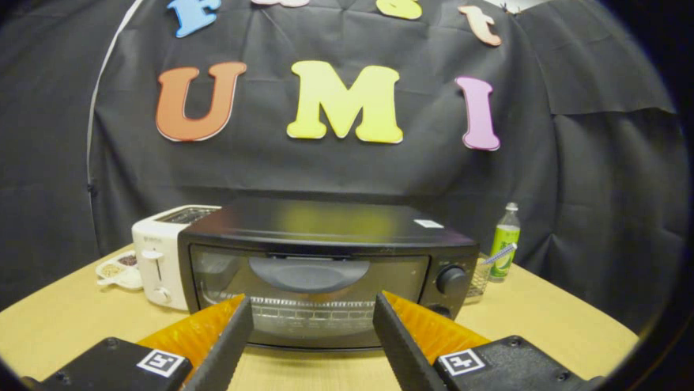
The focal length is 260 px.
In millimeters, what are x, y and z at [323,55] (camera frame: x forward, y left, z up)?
(781, 64, 564)

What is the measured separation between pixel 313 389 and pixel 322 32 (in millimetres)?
1094

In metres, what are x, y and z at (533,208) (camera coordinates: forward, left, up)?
(0.855, -0.770, -0.048)

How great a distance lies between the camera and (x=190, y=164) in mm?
694

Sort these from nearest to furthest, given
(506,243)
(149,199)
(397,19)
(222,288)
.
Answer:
(222,288) < (506,243) < (149,199) < (397,19)

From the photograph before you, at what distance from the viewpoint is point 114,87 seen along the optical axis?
1.967 ft

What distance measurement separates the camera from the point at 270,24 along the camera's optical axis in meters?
0.746

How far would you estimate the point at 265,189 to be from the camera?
2.384ft

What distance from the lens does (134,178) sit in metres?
0.649

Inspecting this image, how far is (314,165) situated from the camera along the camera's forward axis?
0.748m

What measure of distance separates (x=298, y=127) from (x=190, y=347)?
74.6cm

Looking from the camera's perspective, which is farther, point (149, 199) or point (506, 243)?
point (149, 199)

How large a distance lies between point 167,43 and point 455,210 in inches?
51.41

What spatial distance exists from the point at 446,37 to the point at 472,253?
3.470ft

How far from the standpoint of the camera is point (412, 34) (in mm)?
820

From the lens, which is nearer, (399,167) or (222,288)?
(222,288)

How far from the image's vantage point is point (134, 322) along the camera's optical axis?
212 mm
